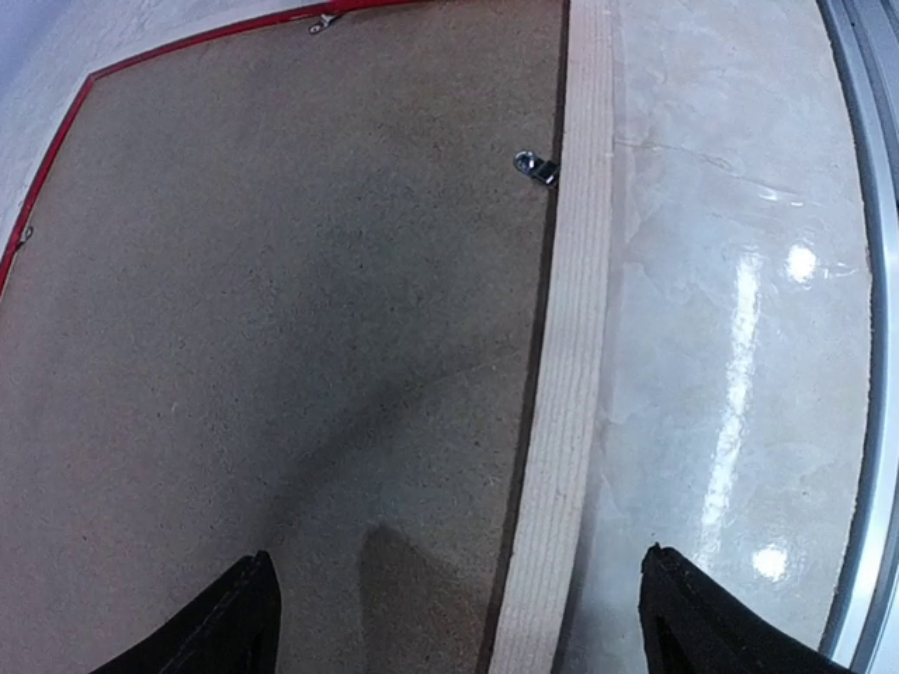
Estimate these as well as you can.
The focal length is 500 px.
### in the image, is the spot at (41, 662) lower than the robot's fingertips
Yes.

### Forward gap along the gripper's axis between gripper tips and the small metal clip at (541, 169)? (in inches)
The forward distance from the fingertips along the approach axis to the small metal clip at (541, 169) is 3.9 in.

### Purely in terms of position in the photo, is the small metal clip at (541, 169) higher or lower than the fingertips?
In the photo, the small metal clip at (541, 169) appears higher than the fingertips.

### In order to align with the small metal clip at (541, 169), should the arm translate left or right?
From the hand's current position, the small metal clip at (541, 169) is to the right.

